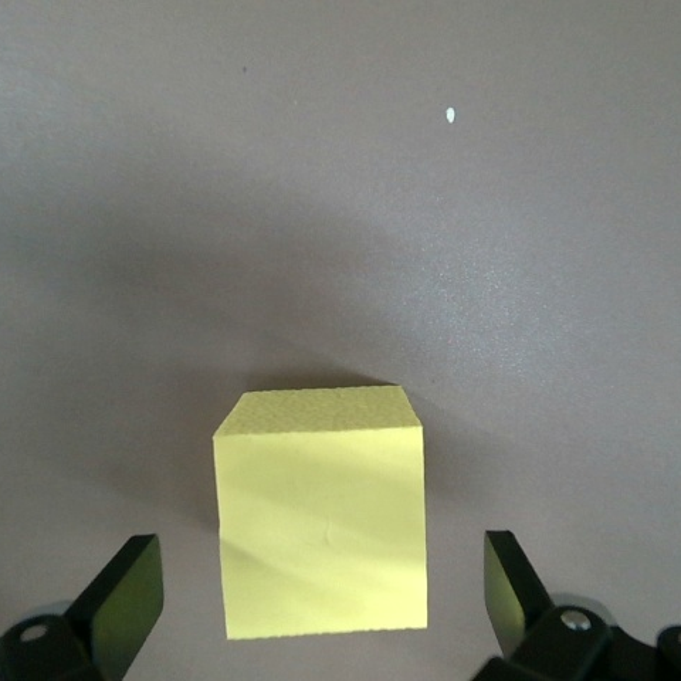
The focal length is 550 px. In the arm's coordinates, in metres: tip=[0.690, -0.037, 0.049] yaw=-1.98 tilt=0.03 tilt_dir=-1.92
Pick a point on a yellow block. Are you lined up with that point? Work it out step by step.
Yellow block: pixel (319, 467)
Where the gripper would land: (323, 542)
Offset right in the image ≈ 0.000 m
Offset up in the image ≈ 0.025 m
Image right, in the arm's axes = (cos(yaw), sin(yaw)) = (cos(-1.98), sin(-1.98)) = (-0.398, -0.917)
Image up, in the arm's axes = (-sin(yaw), cos(yaw)) = (0.917, -0.398)
Move = offset right × image right + offset up × image up = 0.000 × (-0.398, -0.917) + 0.025 × (0.917, -0.398) = (0.023, -0.010) m
Target = tip + move = (0.690, -0.037) + (0.023, -0.010) = (0.713, -0.047) m
Distance to move = √(0.023² + (-0.010)²) = 0.025 m
Lined up (within 0.02 m)? 0.025 ≥ 0.02, so no
